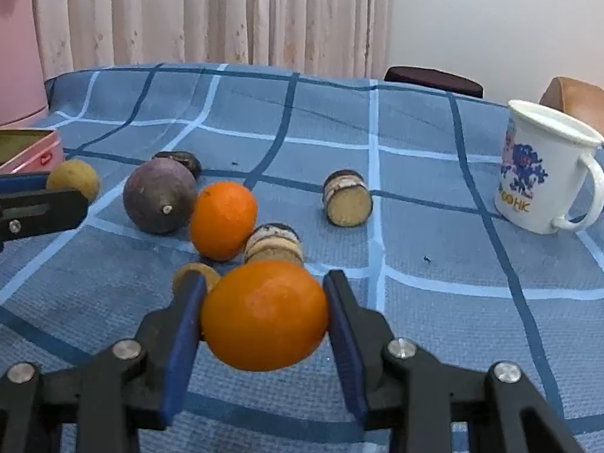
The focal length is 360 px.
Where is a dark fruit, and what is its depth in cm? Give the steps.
Position in the image: (161, 188)
Endpoints: (160, 157), (160, 234)
Size in the image = 234 − 157 = 77 px
Physical size ≈ 5.0 cm
Depth = focal length × physical size / size in the image = 360 × 5.0 / 77 = 23.4 cm
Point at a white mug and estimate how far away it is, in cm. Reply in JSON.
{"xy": [550, 148], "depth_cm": 21.5}
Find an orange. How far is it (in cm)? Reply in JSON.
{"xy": [264, 317], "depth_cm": 9.5}
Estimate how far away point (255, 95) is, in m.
0.453
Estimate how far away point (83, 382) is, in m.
0.062
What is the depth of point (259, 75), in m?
0.466
